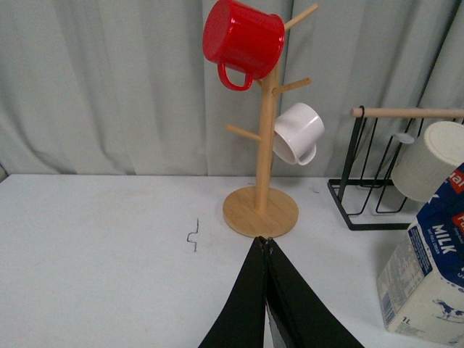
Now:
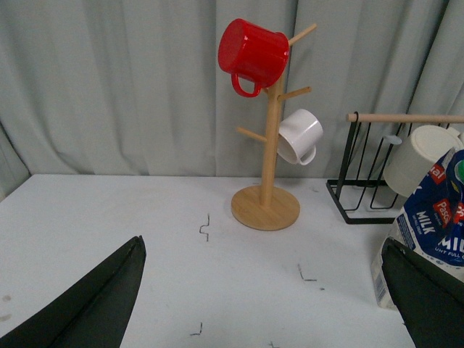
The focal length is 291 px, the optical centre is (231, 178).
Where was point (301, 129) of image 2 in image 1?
[299, 126]
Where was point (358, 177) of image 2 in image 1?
[363, 177]
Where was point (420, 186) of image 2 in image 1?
[436, 194]
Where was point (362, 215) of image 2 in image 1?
[367, 220]
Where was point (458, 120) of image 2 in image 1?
out of view
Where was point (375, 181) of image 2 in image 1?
[381, 181]
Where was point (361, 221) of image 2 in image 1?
[366, 227]
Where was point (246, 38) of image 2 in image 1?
[233, 20]
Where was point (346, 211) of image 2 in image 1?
[350, 215]
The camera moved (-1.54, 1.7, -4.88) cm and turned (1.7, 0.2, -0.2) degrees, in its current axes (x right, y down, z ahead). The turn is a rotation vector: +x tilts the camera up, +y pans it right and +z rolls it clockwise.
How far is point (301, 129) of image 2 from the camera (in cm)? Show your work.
Match in image 1: (299, 126)
Lens distortion: small
Corrected for the turn = (299, 126) rotated by (-1.7, -0.2, 0.2) degrees = (298, 135)
Parallax in y = 135 - 129 = 6 px, too small to triangulate
Depth by eye ≈ 45.6 cm
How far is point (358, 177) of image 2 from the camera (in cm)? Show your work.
Match in image 1: (363, 177)
Lens distortion: small
Corrected for the turn = (363, 177) rotated by (-1.7, -0.2, 0.2) degrees = (362, 186)
Parallax in y = 186 - 177 = 9 px, too small to triangulate
Depth by eye ≈ 59.6 cm
